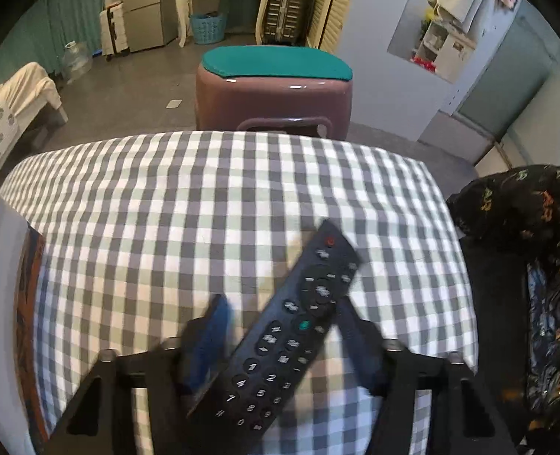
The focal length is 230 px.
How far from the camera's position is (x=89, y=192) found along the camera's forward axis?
143 mm

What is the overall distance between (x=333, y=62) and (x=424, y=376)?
0.554 m

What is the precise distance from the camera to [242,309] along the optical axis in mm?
122

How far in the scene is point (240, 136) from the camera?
0.182m

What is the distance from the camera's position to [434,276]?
0.144m

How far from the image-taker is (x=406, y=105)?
91.8 cm

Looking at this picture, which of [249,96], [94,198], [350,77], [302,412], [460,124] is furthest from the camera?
[460,124]

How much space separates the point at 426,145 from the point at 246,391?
1.506 meters

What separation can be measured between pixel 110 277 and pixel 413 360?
17.2cm

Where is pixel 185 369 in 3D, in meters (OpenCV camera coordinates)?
(-0.034, 0.050, 0.065)

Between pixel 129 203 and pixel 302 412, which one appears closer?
pixel 302 412

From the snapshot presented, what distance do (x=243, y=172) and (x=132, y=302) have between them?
4.66 inches

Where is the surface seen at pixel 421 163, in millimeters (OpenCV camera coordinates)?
(152, -71, 208)

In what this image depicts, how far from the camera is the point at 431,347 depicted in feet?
0.390

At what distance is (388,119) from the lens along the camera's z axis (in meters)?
1.018

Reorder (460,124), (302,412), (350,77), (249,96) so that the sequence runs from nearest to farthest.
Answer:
(302,412) < (249,96) < (350,77) < (460,124)

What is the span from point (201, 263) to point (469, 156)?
179.4cm

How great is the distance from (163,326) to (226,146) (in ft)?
0.459

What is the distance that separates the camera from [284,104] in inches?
14.46

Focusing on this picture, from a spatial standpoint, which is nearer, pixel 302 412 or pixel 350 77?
pixel 302 412

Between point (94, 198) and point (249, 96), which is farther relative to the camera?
point (249, 96)

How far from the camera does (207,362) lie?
0.258 feet

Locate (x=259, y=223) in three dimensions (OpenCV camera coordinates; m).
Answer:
(-0.013, -0.003, 0.148)
